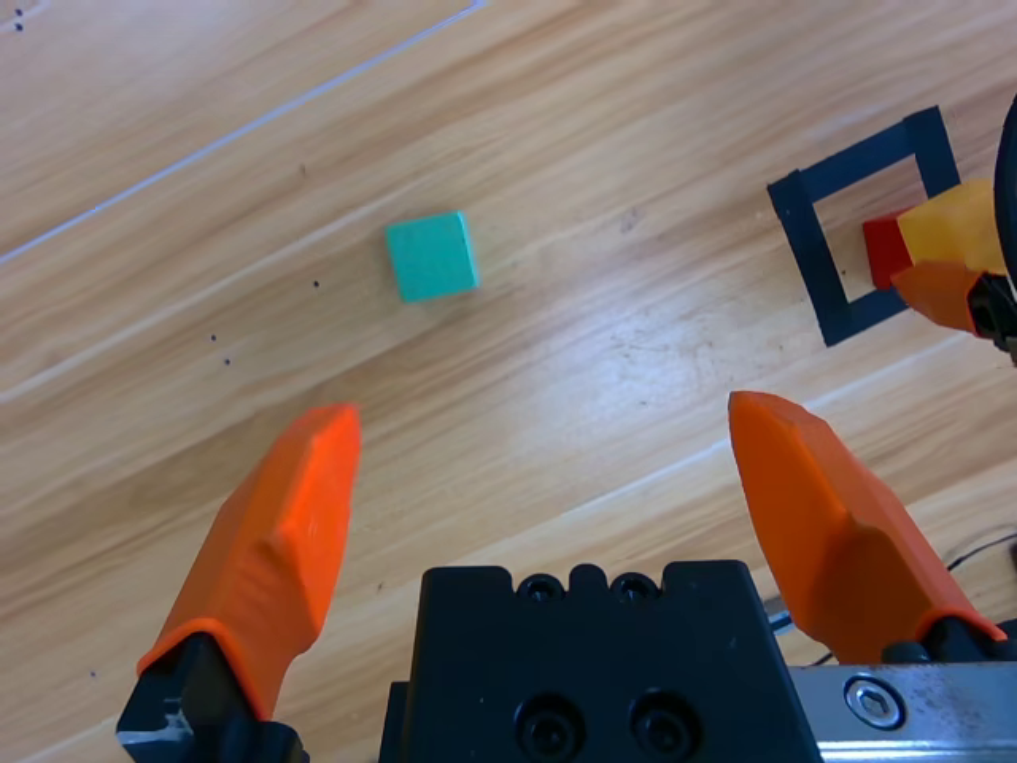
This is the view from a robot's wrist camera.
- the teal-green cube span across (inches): 1.6
